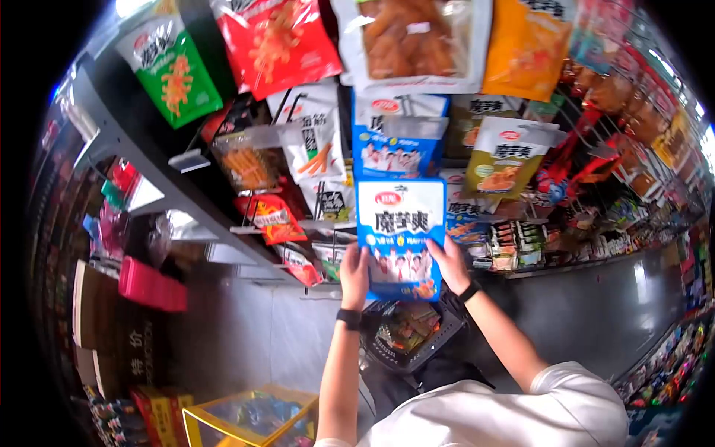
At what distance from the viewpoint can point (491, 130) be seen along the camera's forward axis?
13.12 inches

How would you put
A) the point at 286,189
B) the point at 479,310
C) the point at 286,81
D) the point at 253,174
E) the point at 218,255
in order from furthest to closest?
the point at 218,255 > the point at 286,189 > the point at 253,174 > the point at 479,310 > the point at 286,81

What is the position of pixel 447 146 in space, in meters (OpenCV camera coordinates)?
(0.189, -0.244, 0.586)

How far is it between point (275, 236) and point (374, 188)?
517 mm

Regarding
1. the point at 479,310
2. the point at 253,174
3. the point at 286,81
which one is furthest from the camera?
the point at 253,174

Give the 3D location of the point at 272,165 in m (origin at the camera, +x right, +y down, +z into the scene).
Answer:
(-0.268, -0.173, 0.509)

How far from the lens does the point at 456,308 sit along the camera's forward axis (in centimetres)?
42.4

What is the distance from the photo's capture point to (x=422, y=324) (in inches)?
47.72

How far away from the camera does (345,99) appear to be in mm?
398

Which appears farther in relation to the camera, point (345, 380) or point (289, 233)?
point (289, 233)

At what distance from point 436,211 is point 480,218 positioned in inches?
13.52

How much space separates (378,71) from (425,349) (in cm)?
113.4

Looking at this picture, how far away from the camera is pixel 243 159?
43.8cm

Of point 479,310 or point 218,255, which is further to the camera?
point 218,255

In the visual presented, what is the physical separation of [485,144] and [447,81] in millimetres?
151

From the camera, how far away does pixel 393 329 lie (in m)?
1.21

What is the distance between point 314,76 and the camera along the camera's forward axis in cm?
27.1

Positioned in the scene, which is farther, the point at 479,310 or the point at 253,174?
the point at 253,174

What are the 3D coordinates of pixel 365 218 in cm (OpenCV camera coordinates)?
(-2.7, -3.0, 42.8)

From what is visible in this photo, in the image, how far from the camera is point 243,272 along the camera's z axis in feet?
4.47

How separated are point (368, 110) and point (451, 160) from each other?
34.6 centimetres

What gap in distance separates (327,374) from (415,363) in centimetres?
74.9

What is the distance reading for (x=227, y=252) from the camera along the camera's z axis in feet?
3.56
